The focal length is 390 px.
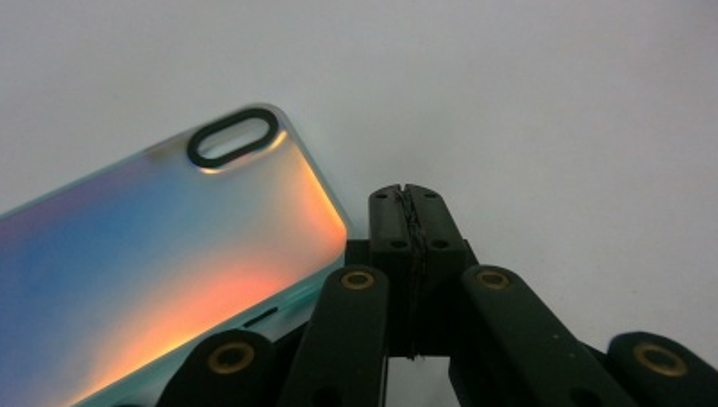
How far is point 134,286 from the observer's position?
12.3 cm

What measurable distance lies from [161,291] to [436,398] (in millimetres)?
88

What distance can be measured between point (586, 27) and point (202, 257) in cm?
17.4

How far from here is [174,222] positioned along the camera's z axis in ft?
0.432

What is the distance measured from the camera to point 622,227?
4.73 inches

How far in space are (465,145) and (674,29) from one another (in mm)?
105

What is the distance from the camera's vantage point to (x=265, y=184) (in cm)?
13.5

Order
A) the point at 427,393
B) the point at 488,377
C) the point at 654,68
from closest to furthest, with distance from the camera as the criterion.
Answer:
the point at 488,377, the point at 427,393, the point at 654,68

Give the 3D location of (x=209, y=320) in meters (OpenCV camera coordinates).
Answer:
(-0.045, 0.035, 0.116)

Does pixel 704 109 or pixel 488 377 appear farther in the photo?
pixel 704 109

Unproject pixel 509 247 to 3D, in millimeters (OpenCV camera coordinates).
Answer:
(47, 14, 120)

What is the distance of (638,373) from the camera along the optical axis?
47 mm

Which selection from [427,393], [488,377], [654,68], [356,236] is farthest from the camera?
[654,68]

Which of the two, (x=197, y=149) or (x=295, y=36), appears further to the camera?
(x=295, y=36)

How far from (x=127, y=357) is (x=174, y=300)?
0.065 feet

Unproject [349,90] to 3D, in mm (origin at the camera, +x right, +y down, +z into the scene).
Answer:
(-4, -45, 152)

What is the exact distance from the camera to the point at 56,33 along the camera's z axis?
0.590ft

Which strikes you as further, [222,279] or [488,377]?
[222,279]

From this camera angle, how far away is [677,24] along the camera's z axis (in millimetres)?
156

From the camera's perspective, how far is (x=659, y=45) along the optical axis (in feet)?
0.497

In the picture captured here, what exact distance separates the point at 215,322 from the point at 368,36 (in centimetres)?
12.6

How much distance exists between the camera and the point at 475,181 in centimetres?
13.1

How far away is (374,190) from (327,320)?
0.081 meters
